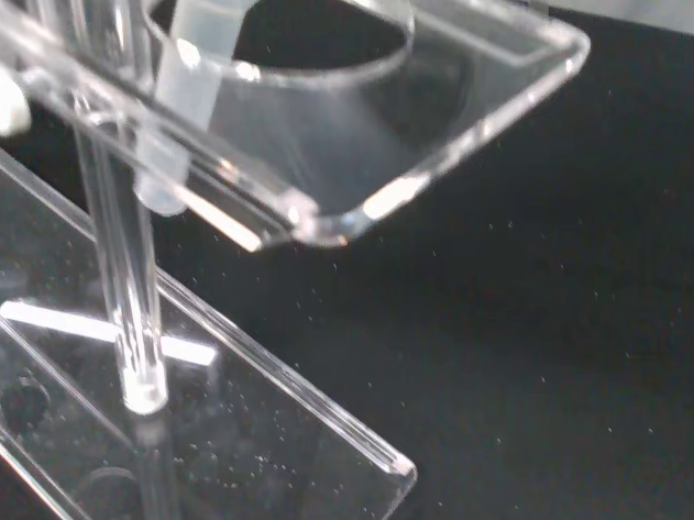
**Question:** Is the base plate at column 248, row 436 at less than 140 mm from the camera? Yes or no?
**Answer:** no

**Question:** Is the surface at column 614, row 190 at less than 180 mm from the camera? Yes or no?
**Answer:** no

**Question:** Is the surface at column 39, row 200 at less than 500 mm from the camera? Yes or no?
**Answer:** yes

**Question:** Is the surface at column 432, row 478 at less than 300 mm from the camera? Yes or no?
**Answer:** yes

**Question:** Is the surface at column 467, row 477 at less than 100 mm from the camera? Yes or no?
**Answer:** no

**Question:** Is the surface at column 17, row 108 at less than 800 mm from the camera? Yes or no?
**Answer:** yes

**Question:** I'd like the distance from the camera to the surface at column 466, row 238. Answer in millimeters. Roughly is fine. Just the number.
**Answer:** 361

**Question:** Does the gap between the lens and the surface at column 460, row 467 exceed 100 mm? Yes or no?
**Answer:** yes

